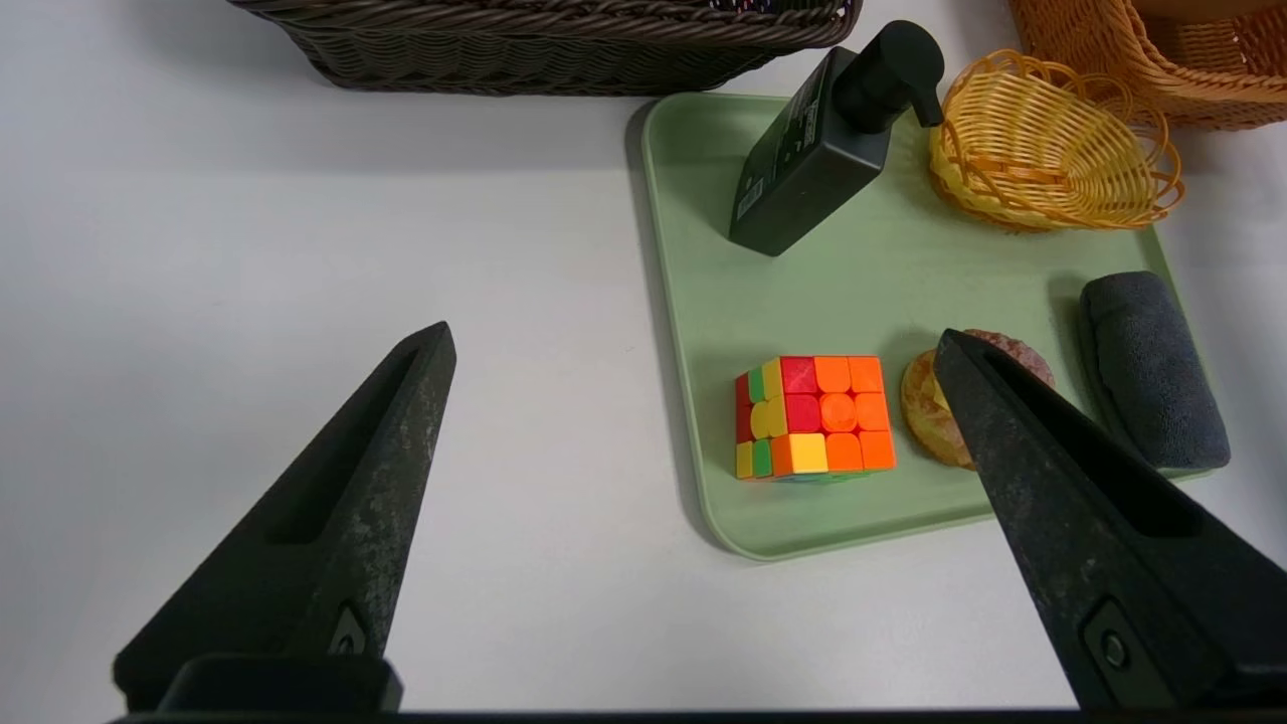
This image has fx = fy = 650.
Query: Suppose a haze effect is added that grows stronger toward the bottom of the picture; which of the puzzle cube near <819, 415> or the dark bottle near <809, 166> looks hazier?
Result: the puzzle cube
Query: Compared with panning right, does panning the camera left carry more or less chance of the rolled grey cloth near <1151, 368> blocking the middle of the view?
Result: less
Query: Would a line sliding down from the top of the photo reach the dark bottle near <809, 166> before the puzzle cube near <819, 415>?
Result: yes
